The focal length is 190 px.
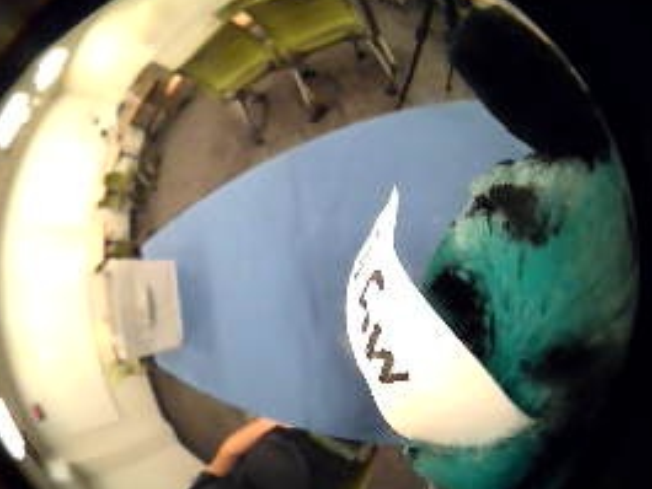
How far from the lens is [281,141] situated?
112.9cm

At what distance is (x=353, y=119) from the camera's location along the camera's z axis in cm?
97.7

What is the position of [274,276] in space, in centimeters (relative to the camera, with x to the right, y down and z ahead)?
(-7.2, 4.6, 26.3)

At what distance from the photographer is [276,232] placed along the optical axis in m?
0.27

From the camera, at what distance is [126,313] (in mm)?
236

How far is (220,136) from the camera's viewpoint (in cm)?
133.6

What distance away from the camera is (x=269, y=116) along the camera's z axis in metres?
1.18

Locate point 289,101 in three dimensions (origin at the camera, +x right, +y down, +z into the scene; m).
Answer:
(-0.196, -1.001, 1.127)

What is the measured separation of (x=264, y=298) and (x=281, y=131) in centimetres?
121.9

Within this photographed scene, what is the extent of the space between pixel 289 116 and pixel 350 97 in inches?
16.57

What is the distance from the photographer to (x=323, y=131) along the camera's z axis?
1.03m

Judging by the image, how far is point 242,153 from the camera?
1.23m

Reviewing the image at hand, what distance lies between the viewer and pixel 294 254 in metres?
0.26

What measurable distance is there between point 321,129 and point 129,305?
121.1 centimetres

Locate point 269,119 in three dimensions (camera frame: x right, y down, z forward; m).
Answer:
(-0.353, -0.910, 1.175)
